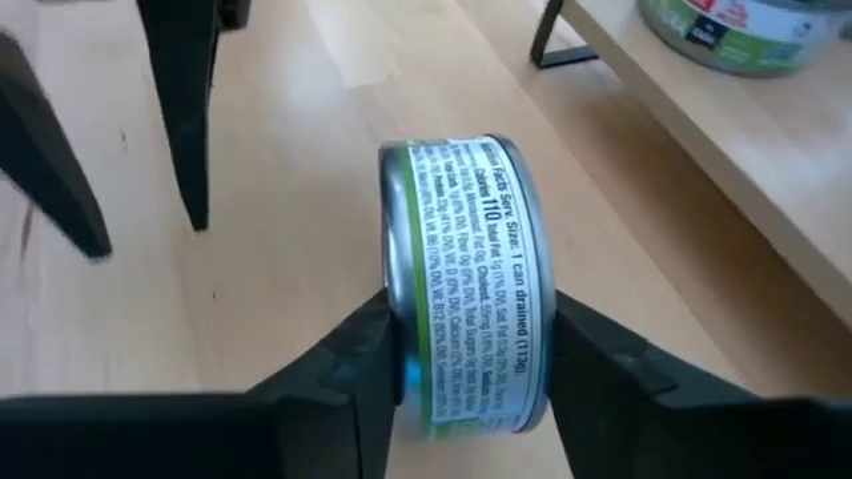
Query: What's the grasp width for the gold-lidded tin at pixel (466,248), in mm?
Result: 34 mm wide.
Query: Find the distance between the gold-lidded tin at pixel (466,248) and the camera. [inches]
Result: Close to 3.6 in.
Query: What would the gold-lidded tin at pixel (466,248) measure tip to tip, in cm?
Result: Best guess, 6.9 cm.
